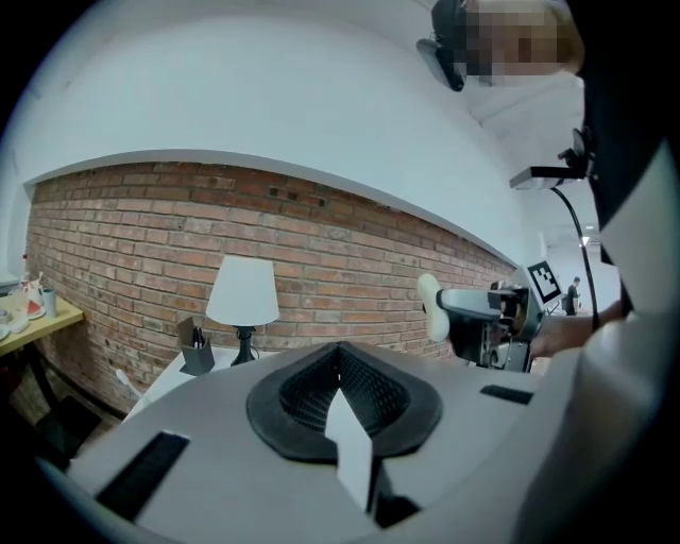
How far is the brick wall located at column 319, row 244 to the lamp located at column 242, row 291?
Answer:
342mm.
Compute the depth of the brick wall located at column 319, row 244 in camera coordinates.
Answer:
625mm.
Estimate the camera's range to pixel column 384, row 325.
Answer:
761mm.
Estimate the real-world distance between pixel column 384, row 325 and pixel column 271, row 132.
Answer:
919mm.
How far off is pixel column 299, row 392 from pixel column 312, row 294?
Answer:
565mm.
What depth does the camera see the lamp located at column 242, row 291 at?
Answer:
366mm.
